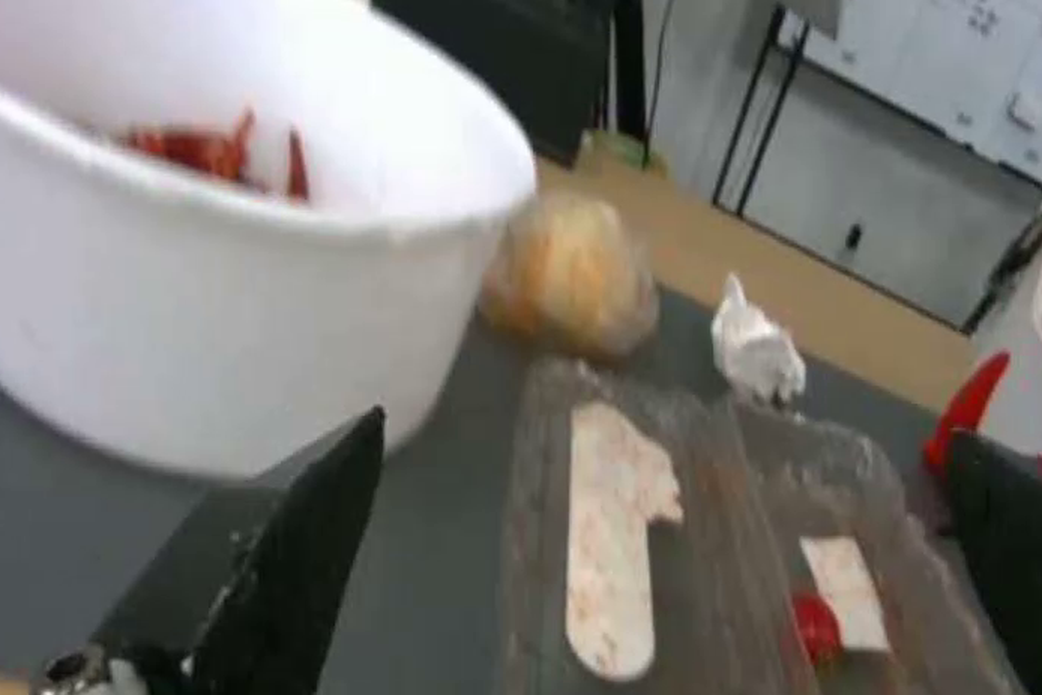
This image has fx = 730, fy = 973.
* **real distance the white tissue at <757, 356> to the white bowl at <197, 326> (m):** 0.33
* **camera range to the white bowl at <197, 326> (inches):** 8
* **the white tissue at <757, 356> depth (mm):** 458
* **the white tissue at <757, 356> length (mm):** 75
